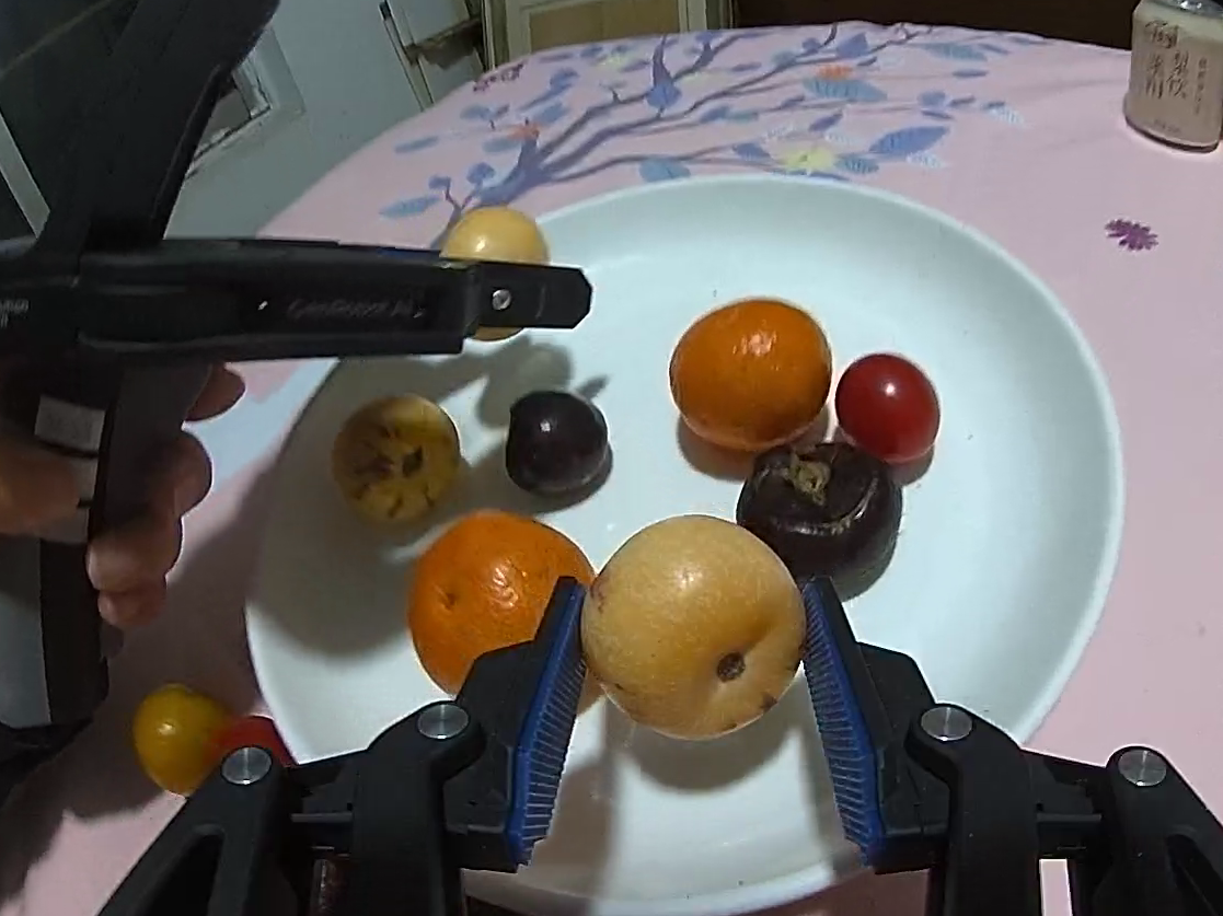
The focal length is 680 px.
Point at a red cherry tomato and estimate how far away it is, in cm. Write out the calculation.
Position in the image: (888, 406)
Opposite edges: (839, 381), (937, 433)
Span in the image = √((937 − 839)² + (433 − 381)²) = 111 px
Actual span ≈ 3.0 cm
Distance from the camera = focal length × actual span / span in the image = 680 × 3.0 / 111 = 18.4 cm
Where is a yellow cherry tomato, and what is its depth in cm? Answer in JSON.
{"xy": [176, 735], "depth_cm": 13.9}
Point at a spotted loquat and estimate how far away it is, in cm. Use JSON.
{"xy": [396, 456], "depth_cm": 18.7}
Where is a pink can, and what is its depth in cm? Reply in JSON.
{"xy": [1176, 69], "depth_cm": 27.3}
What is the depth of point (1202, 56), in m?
0.258
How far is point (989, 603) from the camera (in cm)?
14.8
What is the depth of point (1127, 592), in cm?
15.2
